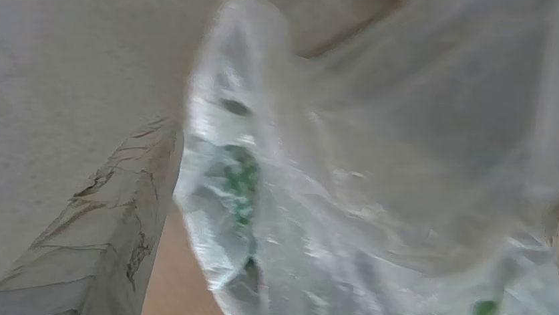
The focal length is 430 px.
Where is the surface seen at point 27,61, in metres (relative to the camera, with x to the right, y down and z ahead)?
(-0.241, -0.092, 0.431)

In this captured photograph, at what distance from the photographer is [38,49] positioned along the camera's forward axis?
43.9cm

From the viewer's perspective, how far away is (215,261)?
0.831ft

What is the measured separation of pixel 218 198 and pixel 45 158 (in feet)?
0.85

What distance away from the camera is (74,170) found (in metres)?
0.43

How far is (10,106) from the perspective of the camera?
1.356 feet

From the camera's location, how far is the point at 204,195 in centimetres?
23.8

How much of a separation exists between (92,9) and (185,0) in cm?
11.4

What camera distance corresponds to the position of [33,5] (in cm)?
44.7

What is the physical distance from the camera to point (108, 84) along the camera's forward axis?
1.533ft

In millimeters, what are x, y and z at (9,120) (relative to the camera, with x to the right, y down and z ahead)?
(-245, -33, 410)

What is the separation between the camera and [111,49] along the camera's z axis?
0.48 meters

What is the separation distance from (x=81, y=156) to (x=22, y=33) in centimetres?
13.2

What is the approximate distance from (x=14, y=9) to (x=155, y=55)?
0.14m

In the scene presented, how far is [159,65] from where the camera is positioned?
50.6 centimetres
